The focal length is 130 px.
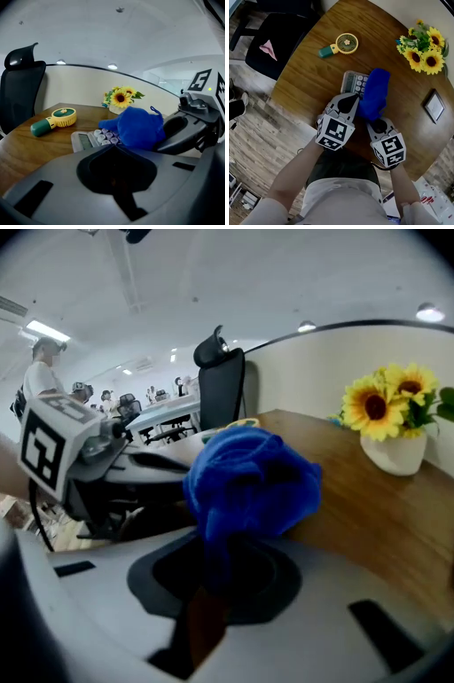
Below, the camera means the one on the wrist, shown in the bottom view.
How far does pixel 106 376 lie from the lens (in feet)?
8.652

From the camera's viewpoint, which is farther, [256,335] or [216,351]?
[256,335]

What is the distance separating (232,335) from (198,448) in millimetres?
4220

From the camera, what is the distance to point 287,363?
1.310ft

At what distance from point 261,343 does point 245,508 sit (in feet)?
2.118

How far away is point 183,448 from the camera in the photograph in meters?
0.355

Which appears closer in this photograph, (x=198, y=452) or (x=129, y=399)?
(x=198, y=452)

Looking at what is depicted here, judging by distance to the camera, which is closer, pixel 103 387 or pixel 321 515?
pixel 321 515

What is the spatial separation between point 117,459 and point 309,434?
368 millimetres

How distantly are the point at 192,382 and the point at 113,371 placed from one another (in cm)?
325.4

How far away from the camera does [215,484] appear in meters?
0.096

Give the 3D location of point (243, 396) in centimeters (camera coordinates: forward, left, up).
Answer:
(74.7, -9.8, 35.1)

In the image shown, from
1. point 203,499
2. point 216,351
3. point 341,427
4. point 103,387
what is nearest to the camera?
point 203,499

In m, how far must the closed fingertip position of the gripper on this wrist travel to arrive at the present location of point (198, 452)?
0.231

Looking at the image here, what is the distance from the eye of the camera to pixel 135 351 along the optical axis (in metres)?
2.549

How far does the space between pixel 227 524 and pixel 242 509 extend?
16 millimetres

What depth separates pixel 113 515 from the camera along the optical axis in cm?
11.5

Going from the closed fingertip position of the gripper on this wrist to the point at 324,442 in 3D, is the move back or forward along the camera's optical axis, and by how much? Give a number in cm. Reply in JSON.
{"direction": "forward", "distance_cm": 15.1}

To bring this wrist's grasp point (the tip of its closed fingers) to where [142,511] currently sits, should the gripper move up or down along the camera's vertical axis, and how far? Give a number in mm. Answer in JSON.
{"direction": "down", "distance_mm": 30}

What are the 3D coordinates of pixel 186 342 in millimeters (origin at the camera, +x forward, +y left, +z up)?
(2911, 1051, 3083)

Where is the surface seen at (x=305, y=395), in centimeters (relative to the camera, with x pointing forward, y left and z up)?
(39.4, -26.3, 20.2)

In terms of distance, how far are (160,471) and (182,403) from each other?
1.409 m

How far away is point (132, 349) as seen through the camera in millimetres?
2470

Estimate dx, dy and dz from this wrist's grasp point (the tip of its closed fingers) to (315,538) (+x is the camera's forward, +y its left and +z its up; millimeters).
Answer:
(5, -103, -27)

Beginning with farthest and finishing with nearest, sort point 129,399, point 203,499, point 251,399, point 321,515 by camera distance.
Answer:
point 129,399 → point 251,399 → point 321,515 → point 203,499

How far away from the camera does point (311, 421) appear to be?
1.206ft

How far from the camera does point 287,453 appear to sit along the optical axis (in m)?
0.101
